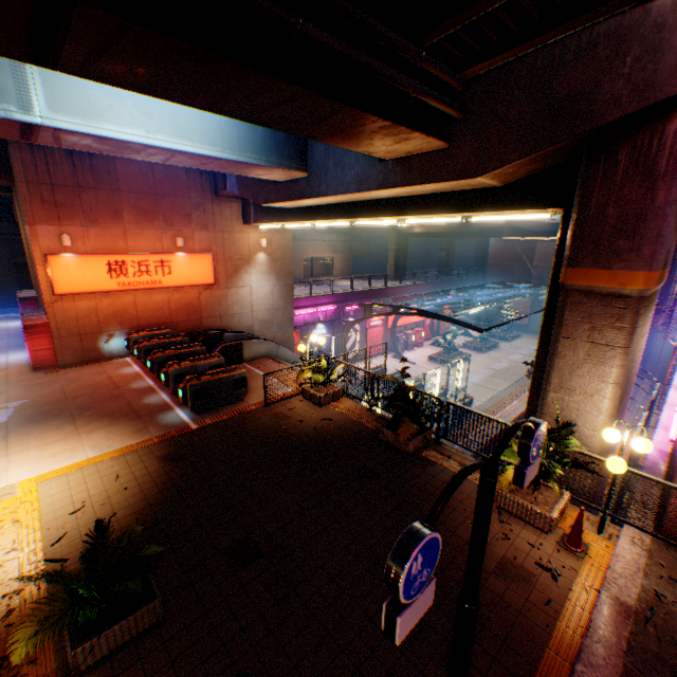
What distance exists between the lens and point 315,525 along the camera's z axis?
6.66 metres

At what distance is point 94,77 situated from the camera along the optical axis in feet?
16.5

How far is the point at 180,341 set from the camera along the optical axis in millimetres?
15250

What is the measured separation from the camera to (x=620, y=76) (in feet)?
18.8

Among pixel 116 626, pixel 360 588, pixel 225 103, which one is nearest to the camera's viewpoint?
pixel 116 626

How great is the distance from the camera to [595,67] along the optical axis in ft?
19.5

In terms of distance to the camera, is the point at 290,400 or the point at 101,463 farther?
the point at 290,400

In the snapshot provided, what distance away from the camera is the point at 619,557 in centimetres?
600

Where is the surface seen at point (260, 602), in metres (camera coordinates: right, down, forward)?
(-1.20, 4.07, 5.22)

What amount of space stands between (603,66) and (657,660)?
9.19 m

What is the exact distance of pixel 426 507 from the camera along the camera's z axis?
7.17 m

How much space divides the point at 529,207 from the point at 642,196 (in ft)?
7.88

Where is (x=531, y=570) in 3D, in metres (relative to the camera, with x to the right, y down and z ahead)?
(3.31, 3.98, 5.81)

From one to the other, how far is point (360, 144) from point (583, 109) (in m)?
4.45

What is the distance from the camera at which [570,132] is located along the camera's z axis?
6.35m

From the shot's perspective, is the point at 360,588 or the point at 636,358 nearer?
the point at 360,588

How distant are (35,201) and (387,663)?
1760 cm

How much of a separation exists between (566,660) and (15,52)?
426 inches

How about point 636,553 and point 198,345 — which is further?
point 198,345

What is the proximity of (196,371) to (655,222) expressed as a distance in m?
12.9

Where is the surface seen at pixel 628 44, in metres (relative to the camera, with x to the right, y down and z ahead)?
(4.80, -4.85, 5.59)

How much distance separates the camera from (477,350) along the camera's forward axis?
127 ft

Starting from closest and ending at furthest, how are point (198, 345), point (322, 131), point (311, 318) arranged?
point (322, 131) → point (198, 345) → point (311, 318)
